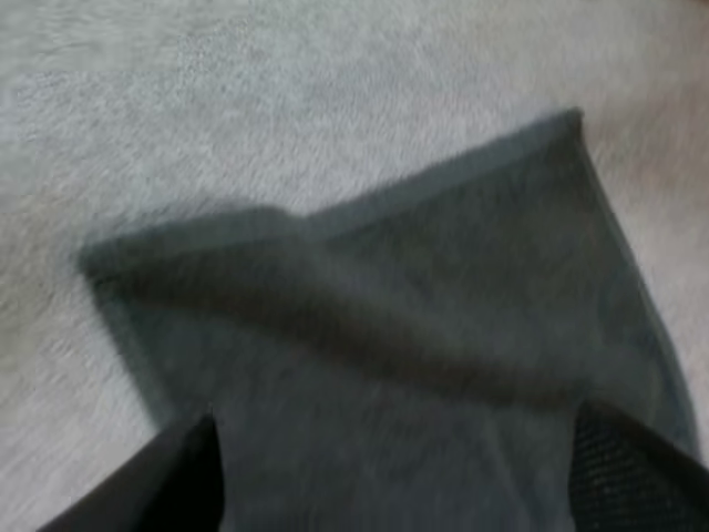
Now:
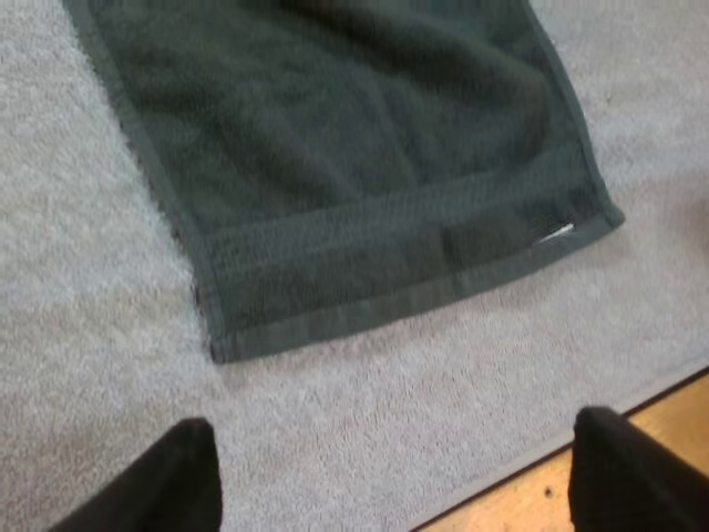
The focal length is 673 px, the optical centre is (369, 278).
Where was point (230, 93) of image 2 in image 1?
[341, 487]
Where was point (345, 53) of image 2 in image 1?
[460, 395]
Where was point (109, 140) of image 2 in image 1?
out of view
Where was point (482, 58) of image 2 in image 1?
[598, 361]
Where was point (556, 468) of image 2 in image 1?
out of view
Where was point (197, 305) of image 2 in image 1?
out of view
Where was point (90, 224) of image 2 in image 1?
out of view
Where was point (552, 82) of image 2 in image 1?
[661, 366]
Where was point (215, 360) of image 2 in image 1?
out of view
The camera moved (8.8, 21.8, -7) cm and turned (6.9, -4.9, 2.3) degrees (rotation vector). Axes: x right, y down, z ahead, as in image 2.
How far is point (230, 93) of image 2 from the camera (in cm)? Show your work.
In image 1: (341, 487)
Lens distortion: small
Without the rotation = (341, 487) rotated by (-6.9, 4.9, -2.3) degrees = (409, 580)
Shift in y = 580 - 93 = 487 px
Pixels from centre = 580 - 278 = 302 px
Depth = (focal length × move down - pixels from centre × move ahead) / shift = (673 × 21.8 - 302 × (-7)) / 487 = (14671.4 - (-2114)) / 487 = 16785.4 / 487 = 34.5 cm
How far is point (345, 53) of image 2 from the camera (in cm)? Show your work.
In image 1: (460, 395)
Lens distortion: small
Without the rotation = (460, 395) rotated by (-6.9, 4.9, -2.3) degrees = (530, 478)
Shift in y = 478 - 53 = 425 px
Pixels from centre = 478 - 278 = 200 px
Depth = (focal length × move down - pixels from centre × move ahead) / shift = (673 × 21.8 - 200 × (-7)) / 425 = (14671.4 - (-1400)) / 425 = 16071.4 / 425 = 37.8 cm
